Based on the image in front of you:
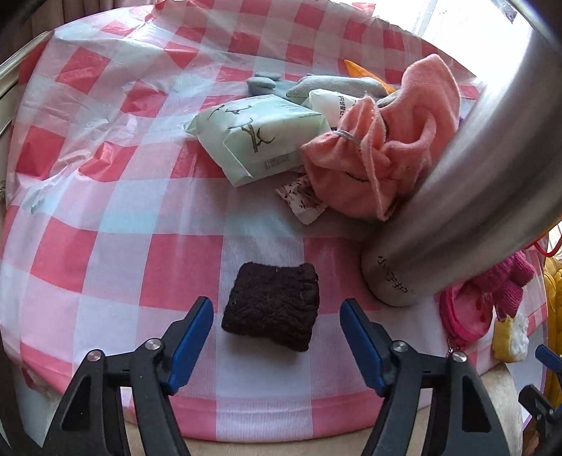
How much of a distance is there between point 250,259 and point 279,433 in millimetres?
115

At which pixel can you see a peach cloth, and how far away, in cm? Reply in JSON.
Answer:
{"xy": [381, 148], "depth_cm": 10.4}

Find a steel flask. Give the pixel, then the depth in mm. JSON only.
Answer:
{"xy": [460, 195], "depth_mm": 66}

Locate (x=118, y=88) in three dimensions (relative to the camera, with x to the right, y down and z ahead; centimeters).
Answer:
(-19.9, -17.9, 18.1)

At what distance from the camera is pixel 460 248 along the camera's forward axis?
0.240 feet

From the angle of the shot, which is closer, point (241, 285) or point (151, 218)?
point (241, 285)

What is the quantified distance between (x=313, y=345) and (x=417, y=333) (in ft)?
0.272

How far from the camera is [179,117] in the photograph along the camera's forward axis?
22.4 centimetres

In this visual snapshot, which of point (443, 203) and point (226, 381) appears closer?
point (443, 203)

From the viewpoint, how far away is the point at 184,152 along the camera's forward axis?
19.2cm

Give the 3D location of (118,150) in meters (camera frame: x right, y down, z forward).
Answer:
(-0.174, -0.087, 0.183)

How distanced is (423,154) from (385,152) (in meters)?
0.021

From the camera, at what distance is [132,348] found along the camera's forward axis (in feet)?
0.336

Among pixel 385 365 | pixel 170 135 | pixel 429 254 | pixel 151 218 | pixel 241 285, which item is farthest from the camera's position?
pixel 170 135

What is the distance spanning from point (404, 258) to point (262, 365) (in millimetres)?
100

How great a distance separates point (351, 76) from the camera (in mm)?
249

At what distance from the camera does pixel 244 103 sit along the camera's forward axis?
0.520 feet

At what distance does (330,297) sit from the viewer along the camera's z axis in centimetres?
13.8

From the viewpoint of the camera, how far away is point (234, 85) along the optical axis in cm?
27.9

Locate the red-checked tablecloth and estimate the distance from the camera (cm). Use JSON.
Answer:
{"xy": [99, 217], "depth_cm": 14.4}
